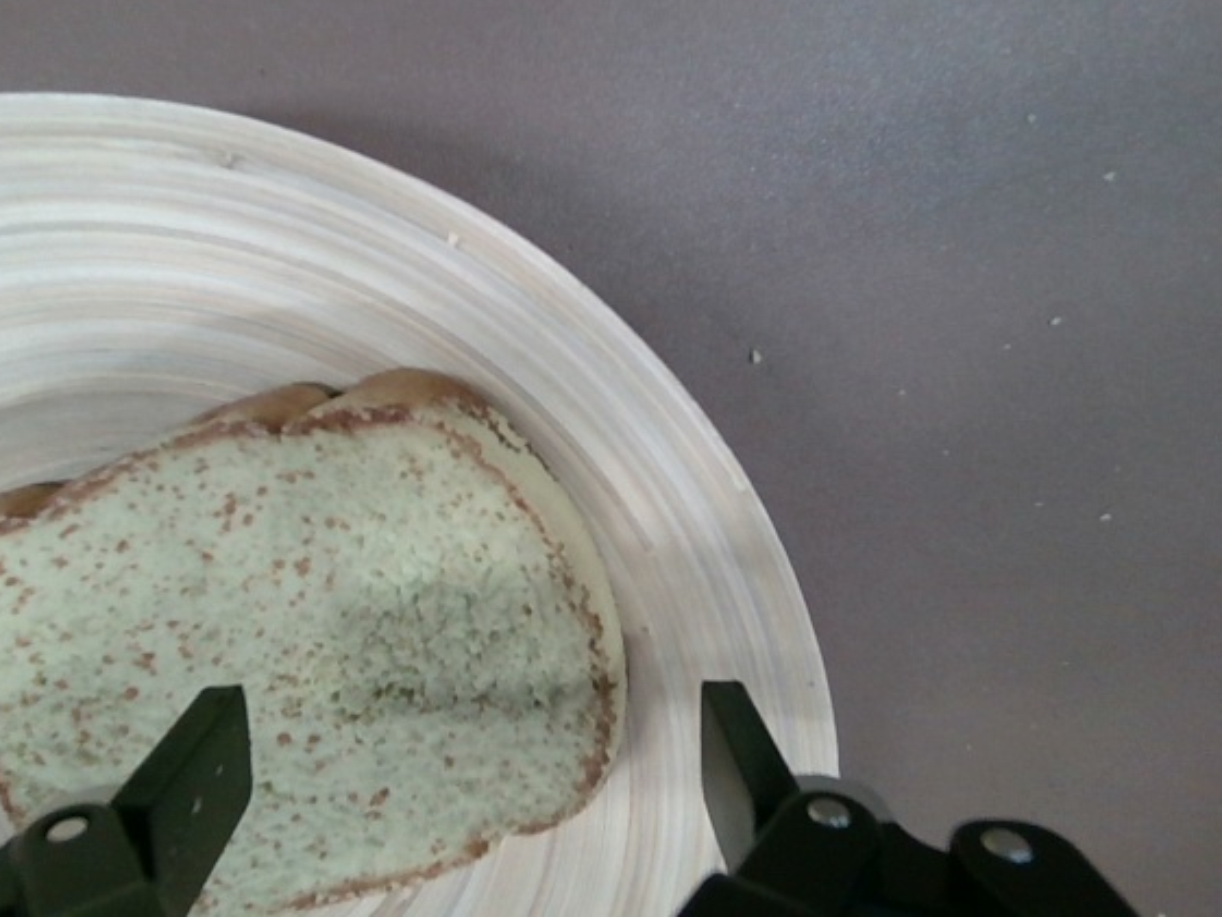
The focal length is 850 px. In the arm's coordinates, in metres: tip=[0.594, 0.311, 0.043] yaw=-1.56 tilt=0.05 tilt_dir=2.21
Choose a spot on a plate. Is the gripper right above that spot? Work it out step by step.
Plate: at (68, 273)
Spot straight below the gripper: (477, 691)
Offset right in the image ≈ -0.078 m
Offset up in the image ≈ 0.085 m
Image right, in the arm's axes = (cos(yaw), sin(yaw)) = (cos(-1.56), sin(-1.56)) = (0.011, -1.000)
Image up, in the arm's axes = (-sin(yaw), cos(yaw)) = (1.000, 0.011)
Move = offset right * image right + offset up * image up = -0.078 * (0.011, -1.000) + 0.085 * (1.000, 0.011) = (0.084, 0.079) m
New position = tip + move = (0.594, 0.311) + (0.084, 0.079) = (0.678, 0.390) m
Length of the move = sqrt(0.084^2 + 0.079^2) = 0.115 m
Lined up (within 0.02 m)? 0.115 >= 0.02, so no
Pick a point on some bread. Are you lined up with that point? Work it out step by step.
Bread: at (362, 556)
Spot straight below the gripper: (477, 691)
Offset right in the image ≈ -0.021 m
Offset up in the image ≈ 0.029 m
Image right, in the arm's axes = (cos(yaw), sin(yaw)) = (cos(-1.56), sin(-1.56)) = (0.011, -1.000)
Image up, in the arm's axes = (-sin(yaw), cos(yaw)) = (1.000, 0.011)
Move = offset right * image right + offset up * image up = -0.021 * (0.011, -1.000) + 0.029 * (1.000, 0.011) = (0.029, 0.021) m
New position = tip + move = (0.594, 0.311) + (0.029, 0.021) = (0.623, 0.332) m
Length of the move = sqrt(0.029^2 + 0.021^2) = 0.036 m
Lined up (within 0.02 m)? 0.036 >= 0.02, so no
